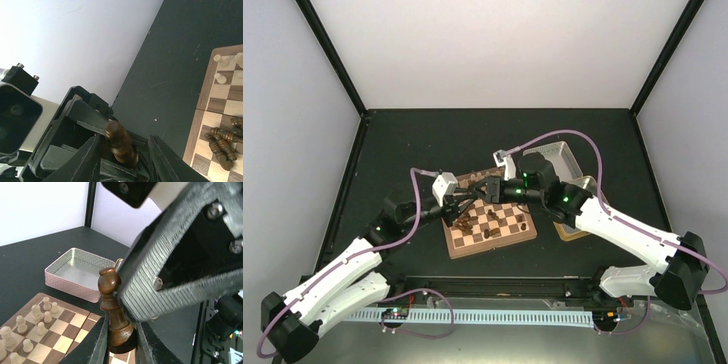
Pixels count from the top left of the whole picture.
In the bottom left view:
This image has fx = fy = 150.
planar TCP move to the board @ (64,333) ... 12.5 cm to the left / 18.0 cm down
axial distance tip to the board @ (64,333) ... 15.5 cm
